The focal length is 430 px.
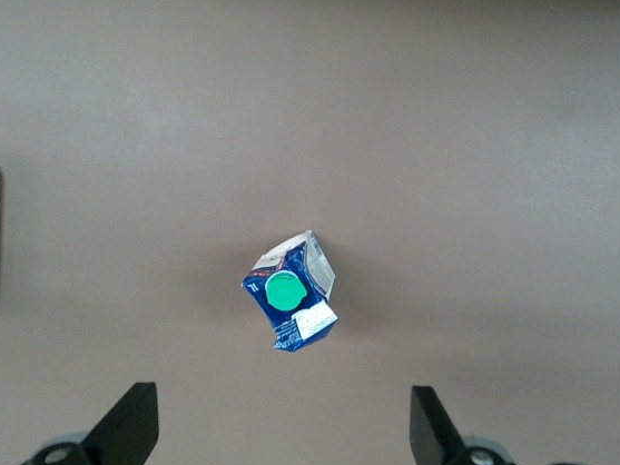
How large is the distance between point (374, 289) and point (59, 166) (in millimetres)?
445

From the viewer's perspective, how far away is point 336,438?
58.8 cm

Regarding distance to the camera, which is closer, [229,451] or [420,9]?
[420,9]

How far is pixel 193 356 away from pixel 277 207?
235mm

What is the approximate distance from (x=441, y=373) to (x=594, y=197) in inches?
11.93

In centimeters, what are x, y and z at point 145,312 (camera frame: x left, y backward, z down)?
(22.3, -58.3, 10.8)

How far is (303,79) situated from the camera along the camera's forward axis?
1.791ft

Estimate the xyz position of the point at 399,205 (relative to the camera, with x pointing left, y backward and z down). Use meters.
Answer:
(-0.115, -0.555, -0.035)

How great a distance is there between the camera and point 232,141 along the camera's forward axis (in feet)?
1.827

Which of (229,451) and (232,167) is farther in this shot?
(229,451)

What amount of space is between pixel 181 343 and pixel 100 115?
31.9 centimetres

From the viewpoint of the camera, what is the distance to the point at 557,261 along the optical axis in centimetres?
55.3

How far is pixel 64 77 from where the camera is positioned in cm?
55.8

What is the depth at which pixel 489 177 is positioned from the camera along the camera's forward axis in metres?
0.547

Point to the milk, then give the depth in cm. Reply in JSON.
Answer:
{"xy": [292, 293], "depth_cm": 36.9}

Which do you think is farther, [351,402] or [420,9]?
[351,402]

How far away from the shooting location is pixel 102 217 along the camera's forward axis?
57.3 centimetres

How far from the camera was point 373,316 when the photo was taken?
1.870ft
